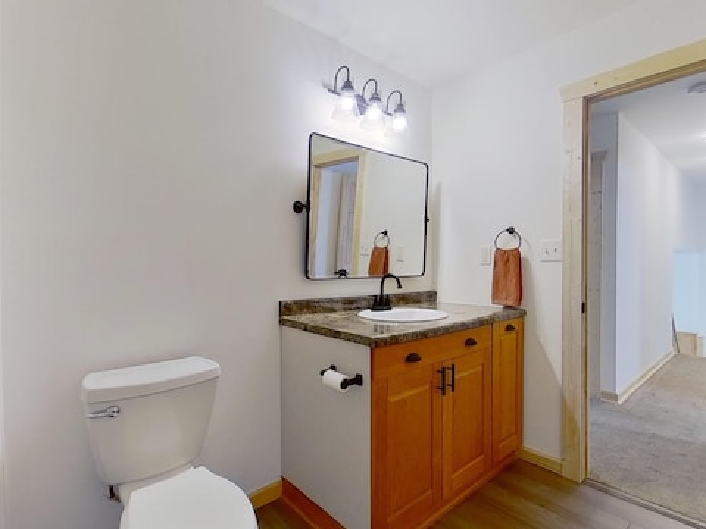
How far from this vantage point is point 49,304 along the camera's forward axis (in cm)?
119

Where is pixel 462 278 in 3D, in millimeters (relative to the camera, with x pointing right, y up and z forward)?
(718, -94, 2646)

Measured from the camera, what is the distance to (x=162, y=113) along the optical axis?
1473 mm

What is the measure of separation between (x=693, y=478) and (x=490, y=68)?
256 centimetres

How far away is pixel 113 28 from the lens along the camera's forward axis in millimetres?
1339

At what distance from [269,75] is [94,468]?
1832 millimetres

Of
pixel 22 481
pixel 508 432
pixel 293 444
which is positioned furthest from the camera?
pixel 508 432

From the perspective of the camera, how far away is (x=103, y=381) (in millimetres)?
1182

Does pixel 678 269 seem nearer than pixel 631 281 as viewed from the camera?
No

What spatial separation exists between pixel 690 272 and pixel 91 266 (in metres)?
7.47

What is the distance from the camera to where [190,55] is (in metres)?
1.55

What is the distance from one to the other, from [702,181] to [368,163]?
6.10 metres

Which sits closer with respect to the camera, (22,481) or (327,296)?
(22,481)

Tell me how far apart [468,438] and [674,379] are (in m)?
3.29

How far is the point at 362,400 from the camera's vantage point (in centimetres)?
145

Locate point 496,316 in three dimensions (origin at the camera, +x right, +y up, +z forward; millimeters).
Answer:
(740, -276, 2094)

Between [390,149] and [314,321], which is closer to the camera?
[314,321]

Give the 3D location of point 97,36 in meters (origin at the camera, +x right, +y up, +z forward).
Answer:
(-0.95, 0.84, 1.30)

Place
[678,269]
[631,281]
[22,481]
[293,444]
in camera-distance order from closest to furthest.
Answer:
[22,481] → [293,444] → [631,281] → [678,269]

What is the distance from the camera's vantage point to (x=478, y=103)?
2555 mm

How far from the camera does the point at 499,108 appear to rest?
97.1 inches

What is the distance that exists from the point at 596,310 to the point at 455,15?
2545 mm

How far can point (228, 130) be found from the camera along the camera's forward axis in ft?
5.49
